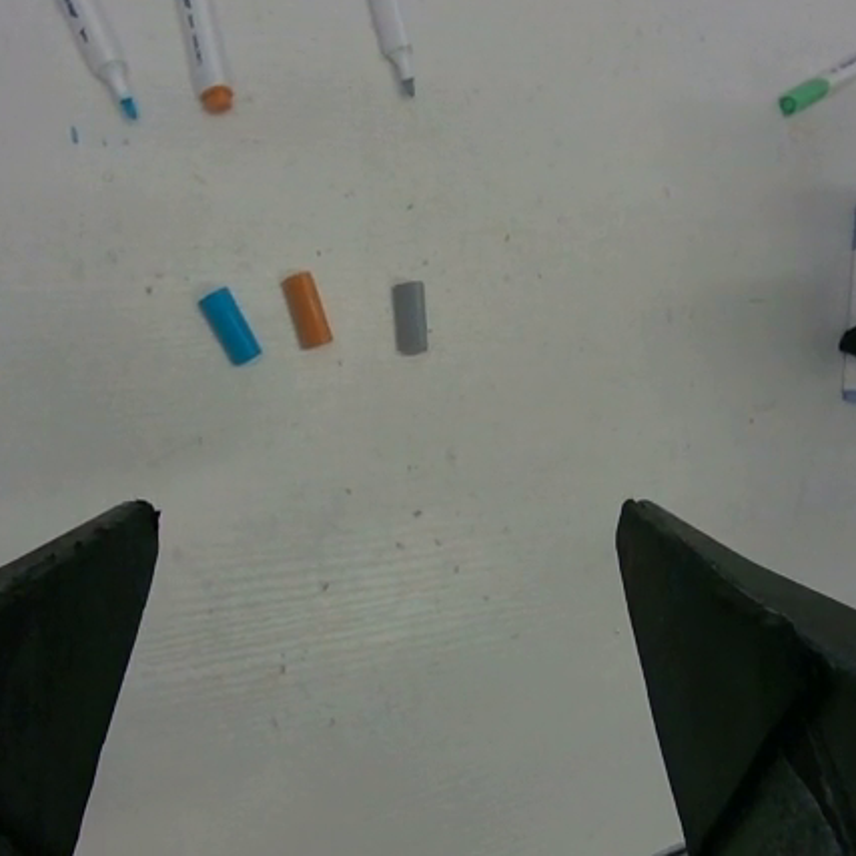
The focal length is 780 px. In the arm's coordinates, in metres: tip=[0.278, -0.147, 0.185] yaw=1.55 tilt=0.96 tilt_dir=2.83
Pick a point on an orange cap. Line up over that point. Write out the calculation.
Orange cap: at (299, 285)
Spot straight below the gripper: (242, 465)
Offset right in the picture ≈ 0.020 m
Offset up in the picture ≈ 0.073 m
Picture right, in the arm's axes = (cos(yaw), sin(yaw)) = (cos(1.55), sin(1.55)) = (0.021, 1.000)
Picture up, in the arm's axes = (-sin(yaw), cos(yaw)) = (-1.000, 0.021)
Move = offset right · picture right + offset up · picture up = 0.020 · (0.021, 1.000) + 0.073 · (-1.000, 0.021) = (-0.073, 0.022) m
Goal = tip + move = (0.278, -0.147) + (-0.073, 0.022) = (0.205, -0.125) m
Length of the move = √((-0.073)² + 0.022²) = 0.076 m
Lined up before the move (within 0.02 m)? 0.076 ≥ 0.02, so no
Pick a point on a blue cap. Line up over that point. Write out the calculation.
Blue cap: at (219, 309)
Spot straight below the gripper: (242, 465)
Offset right in the picture ≈ -0.011 m
Offset up in the picture ≈ 0.062 m
Picture right, in the arm's axes = (cos(yaw), sin(yaw)) = (cos(1.55), sin(1.55)) = (0.021, 1.000)
Picture up, in the arm's axes = (-sin(yaw), cos(yaw)) = (-1.000, 0.021)
Move = offset right · picture right + offset up · picture up = -0.011 · (0.021, 1.000) + 0.062 · (-1.000, 0.021) = (-0.062, -0.010) m
Goal = tip + move = (0.278, -0.147) + (-0.062, -0.010) = (0.216, -0.157) m
Length of the move = √((-0.062)² + (-0.010)²) = 0.063 m
Lined up before the move (within 0.02 m)? 0.063 ≥ 0.02, so no
